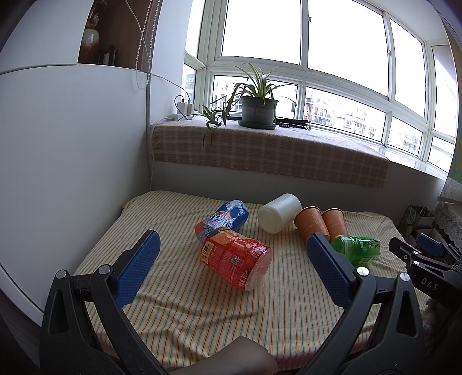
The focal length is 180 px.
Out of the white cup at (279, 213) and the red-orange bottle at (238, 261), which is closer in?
the red-orange bottle

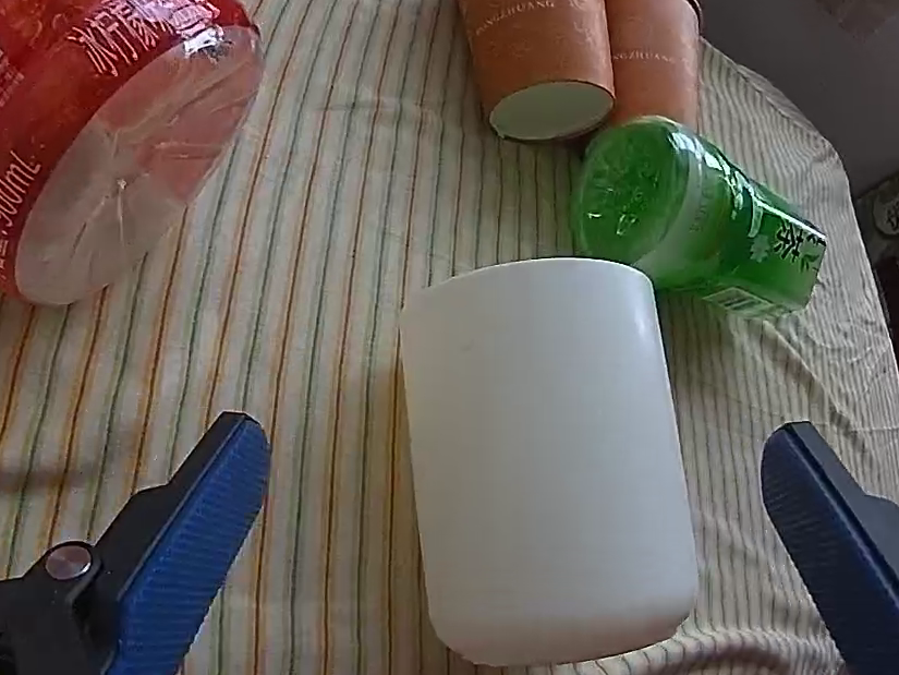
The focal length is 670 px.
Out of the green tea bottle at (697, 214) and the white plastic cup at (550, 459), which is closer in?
the white plastic cup

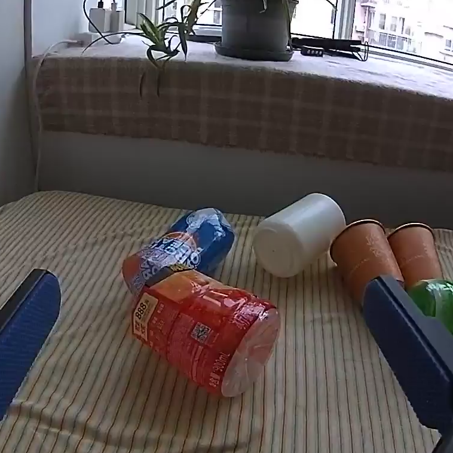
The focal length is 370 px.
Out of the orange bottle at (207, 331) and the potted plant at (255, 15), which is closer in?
the orange bottle

